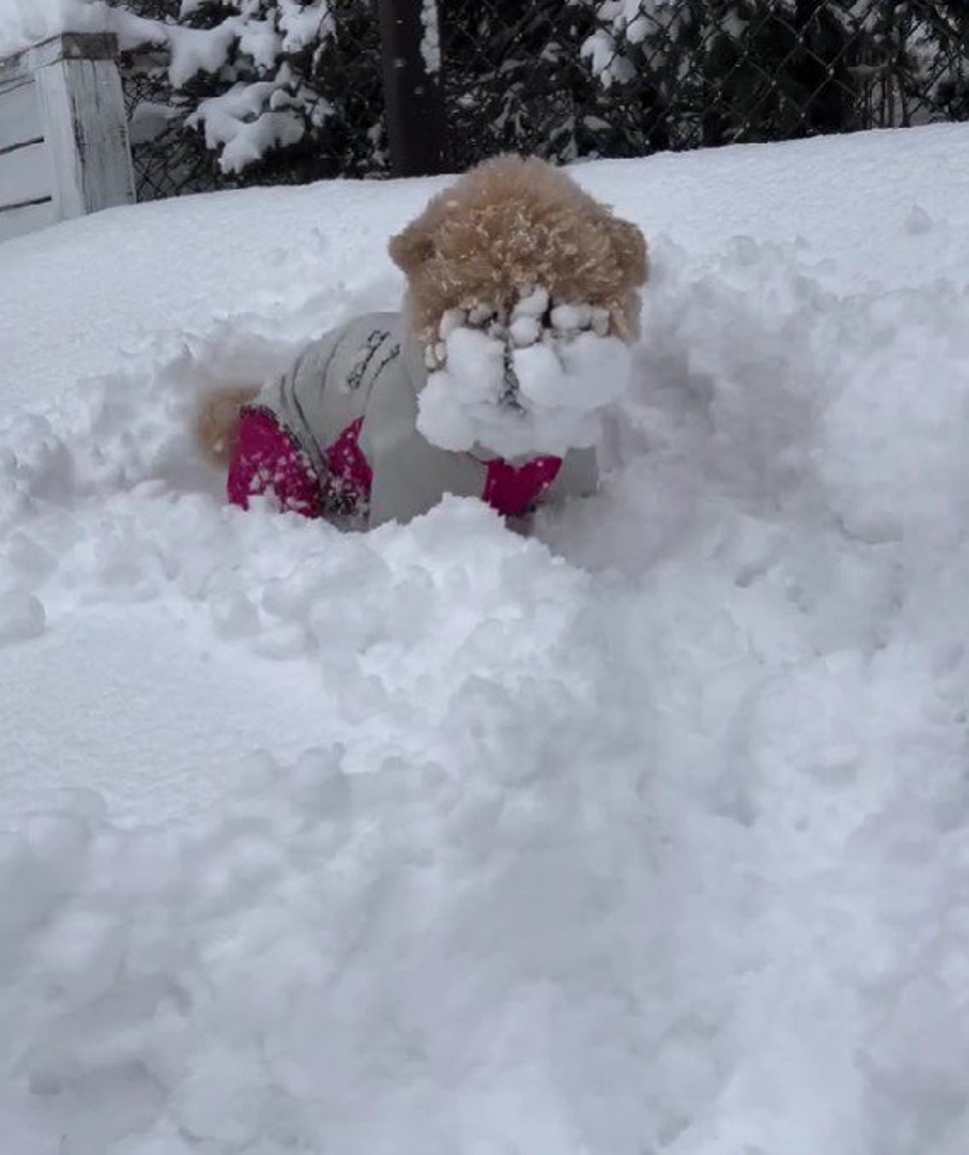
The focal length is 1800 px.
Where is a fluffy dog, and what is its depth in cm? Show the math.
Position in the image: (456, 362)
Edges: (241, 505), (637, 229)
Size in the image = sqrt((637 - 241)^2 + (505 - 229)^2) = 483 px
Physical size ≈ 32.0 cm
Depth = focal length * physical size / size in the image = 1800 * 32.0 / 483 = 119.3 cm
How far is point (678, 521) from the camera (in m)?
1.298
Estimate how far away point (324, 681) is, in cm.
107.1
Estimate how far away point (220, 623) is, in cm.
111.9
